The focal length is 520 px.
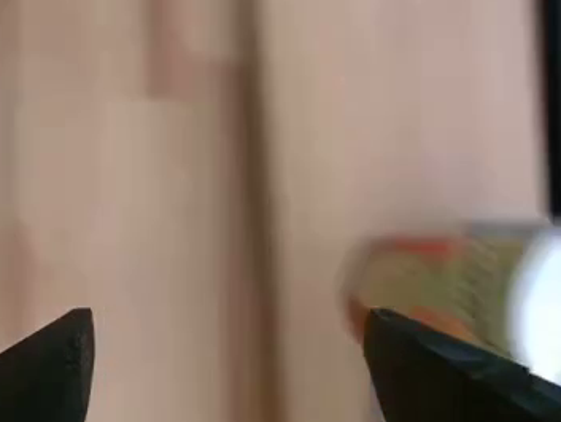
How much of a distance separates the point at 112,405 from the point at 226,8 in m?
0.236

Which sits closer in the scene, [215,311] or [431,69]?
[215,311]

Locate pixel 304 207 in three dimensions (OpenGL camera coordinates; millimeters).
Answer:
(11, 1, -277)

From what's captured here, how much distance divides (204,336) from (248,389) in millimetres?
44

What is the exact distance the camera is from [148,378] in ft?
0.898

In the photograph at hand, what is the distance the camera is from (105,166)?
0.879 ft

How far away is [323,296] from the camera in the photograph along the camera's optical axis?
0.280 m

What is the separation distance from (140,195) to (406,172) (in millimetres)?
151

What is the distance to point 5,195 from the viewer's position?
0.791 feet

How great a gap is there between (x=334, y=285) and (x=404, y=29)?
0.152 m

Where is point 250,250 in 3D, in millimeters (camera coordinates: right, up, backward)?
(-19, -24, -310)

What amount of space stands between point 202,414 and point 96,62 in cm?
20.6

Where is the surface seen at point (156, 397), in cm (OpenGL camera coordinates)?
(-6.9, -10.4, -27.5)

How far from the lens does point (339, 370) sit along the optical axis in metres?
0.283

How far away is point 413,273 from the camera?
0.241 metres

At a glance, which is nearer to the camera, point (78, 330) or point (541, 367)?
point (78, 330)

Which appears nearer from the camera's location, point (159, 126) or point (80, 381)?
point (80, 381)

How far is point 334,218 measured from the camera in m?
0.286

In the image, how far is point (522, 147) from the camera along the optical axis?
360 mm

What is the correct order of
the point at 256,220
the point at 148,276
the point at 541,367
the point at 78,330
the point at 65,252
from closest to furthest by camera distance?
the point at 78,330, the point at 541,367, the point at 65,252, the point at 148,276, the point at 256,220

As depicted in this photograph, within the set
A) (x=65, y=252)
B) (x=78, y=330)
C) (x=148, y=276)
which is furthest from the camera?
(x=148, y=276)

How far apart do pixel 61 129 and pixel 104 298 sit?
9.2 cm

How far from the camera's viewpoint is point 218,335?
0.297 metres
